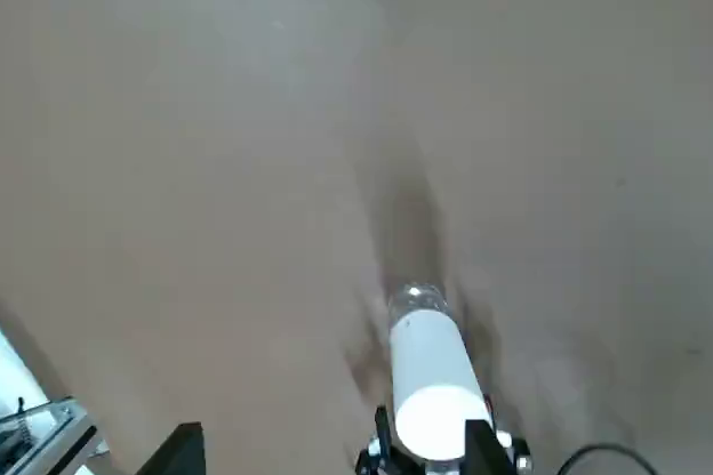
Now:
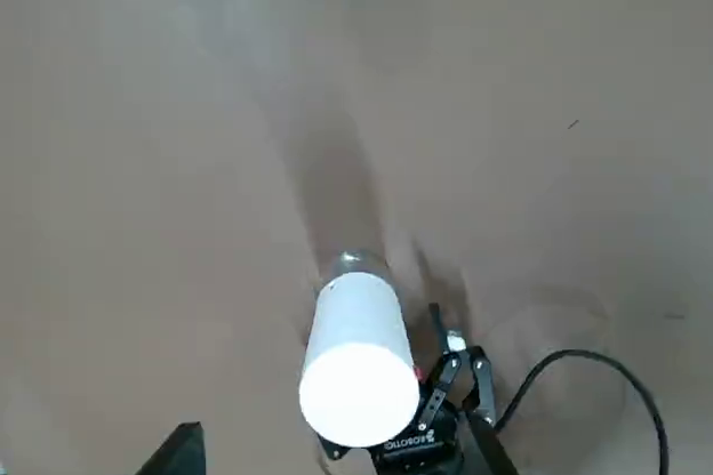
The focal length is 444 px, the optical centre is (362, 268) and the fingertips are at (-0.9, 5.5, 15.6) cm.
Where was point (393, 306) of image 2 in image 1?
[462, 348]
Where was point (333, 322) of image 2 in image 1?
[415, 362]
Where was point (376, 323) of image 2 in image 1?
[451, 367]
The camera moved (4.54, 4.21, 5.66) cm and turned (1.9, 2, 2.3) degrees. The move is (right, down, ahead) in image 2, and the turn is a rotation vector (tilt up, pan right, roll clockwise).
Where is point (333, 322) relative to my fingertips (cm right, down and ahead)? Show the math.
Same point in image 1: (415, 362)
Lens distortion: small
Without the rotation = (415, 362) rotated by (-1.9, -2, -2.3) degrees = (404, 375)
Disparity in x = 404 - 333 = 71 px
Pixels from centre = 404 - 362 = 42 px
Depth = (focal length × move right - pixels from centre × move ahead) / disparity = (444 × 4.54 - 42 × 5.66) / 71 = (2015.76 - 237.72) / 71 = 1778.04 / 71 = 25.0 cm
Right of the camera = (x - centre x) × depth / focal length = (333 - 362) × 25.0 / 444 = -1.6 cm
Down from the camera = (y - centre y) × depth / focal length = (322 - 268) × 25.0 / 444 = 3.0 cm
From the fingertips = (right, down, depth) - fingertips = (-1.6, 3.0, 25.0) - (-0.9, 5.5, 15.6) = (-0.7, -2.5, 9.4) cm
Would closing now pinch that exact spot? no
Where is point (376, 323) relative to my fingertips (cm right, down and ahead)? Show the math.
Same point in image 1: (451, 367)
Lens distortion: small
Without the rotation = (451, 367) rotated by (-1.9, -2, -2.3) degrees = (440, 379)
Disparity in x = 440 - 376 = 64 px
Pixels from centre = 440 - 362 = 78 px
Depth = (focal length × move right - pixels from centre × move ahead) / disparity = (444 × 4.54 - 78 × 5.66) / 64 = (2015.76 - 441.48) / 64 = 1574.28 / 64 = 24.6 cm
Right of the camera = (x - centre x) × depth / focal length = (376 - 362) × 24.6 / 444 = 0.8 cm
Down from the camera = (y - centre y) × depth / focal length = (323 - 268) × 24.6 / 444 = 3.0 cm
From the fingertips = (right, down, depth) - fingertips = (0.8, 3.0, 24.6) - (-0.9, 5.5, 15.6) = (1.7, -2.5, 9.0) cm
Would closing now pinch that exact spot? no
